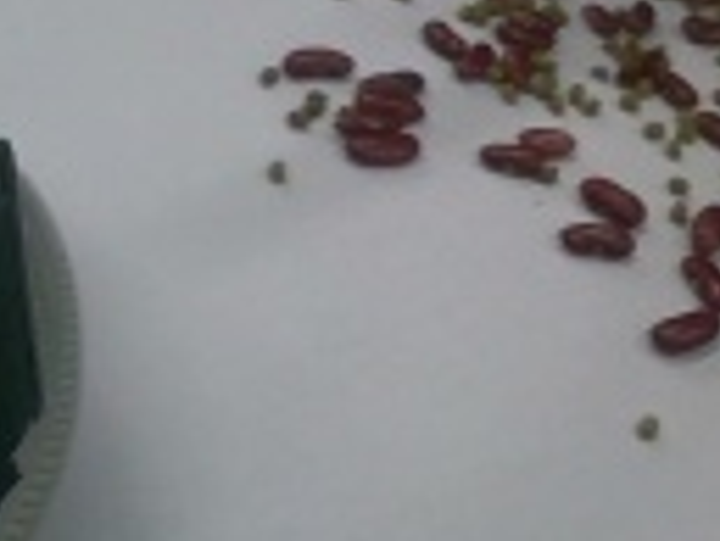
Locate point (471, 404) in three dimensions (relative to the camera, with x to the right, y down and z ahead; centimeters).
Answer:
(2.1, 2.5, 22.7)

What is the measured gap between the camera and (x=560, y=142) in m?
0.28

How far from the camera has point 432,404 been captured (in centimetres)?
22.6

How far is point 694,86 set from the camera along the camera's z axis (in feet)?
1.00

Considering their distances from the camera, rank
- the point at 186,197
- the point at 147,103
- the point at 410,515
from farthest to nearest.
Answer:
1. the point at 147,103
2. the point at 186,197
3. the point at 410,515

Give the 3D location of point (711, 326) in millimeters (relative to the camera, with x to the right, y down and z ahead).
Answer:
(70, 11, 238)

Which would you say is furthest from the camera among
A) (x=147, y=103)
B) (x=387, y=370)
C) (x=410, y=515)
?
(x=147, y=103)

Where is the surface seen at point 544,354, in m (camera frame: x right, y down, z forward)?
(0.036, 0.016, 0.236)

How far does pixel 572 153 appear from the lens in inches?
11.14

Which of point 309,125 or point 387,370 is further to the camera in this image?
point 309,125

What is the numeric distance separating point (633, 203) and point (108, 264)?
11.1cm

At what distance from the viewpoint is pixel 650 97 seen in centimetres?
30.0

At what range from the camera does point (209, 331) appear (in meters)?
0.24

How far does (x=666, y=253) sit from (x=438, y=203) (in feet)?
0.17

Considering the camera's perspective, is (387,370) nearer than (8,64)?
Yes

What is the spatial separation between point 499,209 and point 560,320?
0.04 metres

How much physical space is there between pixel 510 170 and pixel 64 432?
132mm

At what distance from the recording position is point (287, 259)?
0.25 m

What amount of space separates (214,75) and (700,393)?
13.9 cm

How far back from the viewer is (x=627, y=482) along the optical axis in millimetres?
215

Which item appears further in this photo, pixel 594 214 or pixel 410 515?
pixel 594 214

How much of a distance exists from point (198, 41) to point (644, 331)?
0.14 m

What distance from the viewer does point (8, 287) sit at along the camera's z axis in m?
0.09
